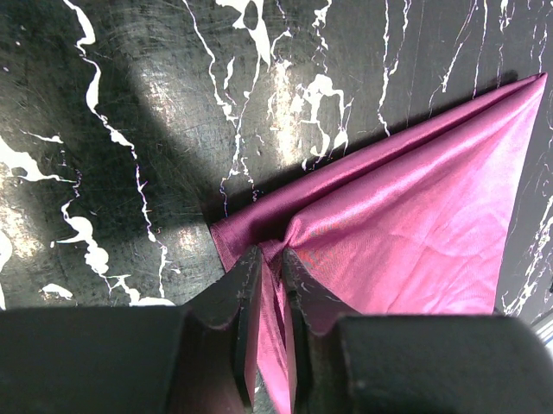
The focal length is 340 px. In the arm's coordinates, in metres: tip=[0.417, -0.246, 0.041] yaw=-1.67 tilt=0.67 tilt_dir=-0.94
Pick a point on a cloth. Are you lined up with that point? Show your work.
Cloth: at (398, 226)
Spot straight below the gripper: (252, 233)
Error right in the image ≈ 0.106 m
Error up in the image ≈ -0.022 m, after correcting for the viewing angle (in raw pixels, the point is above the landing spot)
Image right, in the arm's axes = (cos(yaw), sin(yaw)) = (cos(-1.67), sin(-1.67)) = (-0.099, -0.995)
Image up, in the arm's axes = (-sin(yaw), cos(yaw)) = (0.995, -0.099)
Move = error right × image right + error up × image up = 0.106 × (-0.099, -0.995) + (-0.022) × (0.995, -0.099) = (-0.032, -0.103) m
Target = tip + move = (0.417, -0.246) + (-0.032, -0.103) = (0.385, -0.349) m
Distance to move = √((-0.032)² + (-0.103)²) = 0.108 m
Lined up (within 0.02 m)? 0.108 ≥ 0.02, so no
